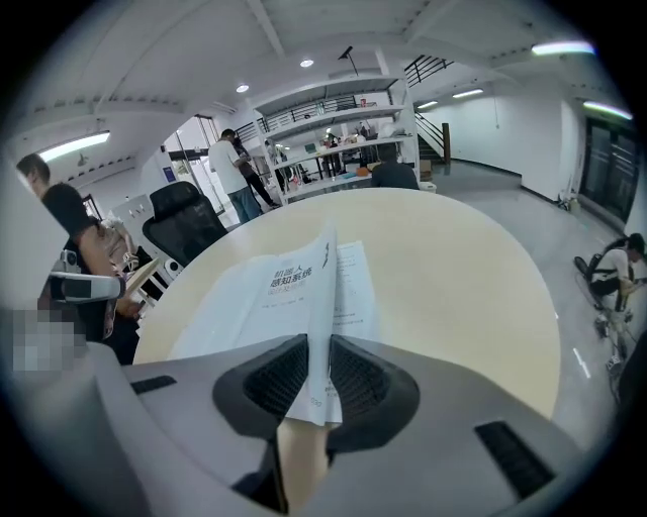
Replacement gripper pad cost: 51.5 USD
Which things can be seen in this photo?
There are printed pages, a round table, a black office chair, white shelves, a staircase and several people.
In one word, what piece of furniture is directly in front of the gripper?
Table
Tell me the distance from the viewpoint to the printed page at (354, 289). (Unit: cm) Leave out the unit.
20.5
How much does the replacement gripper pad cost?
The replacement gripper pad costs 51.5 USD.
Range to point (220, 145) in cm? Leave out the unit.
154.7
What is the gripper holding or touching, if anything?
A printed page
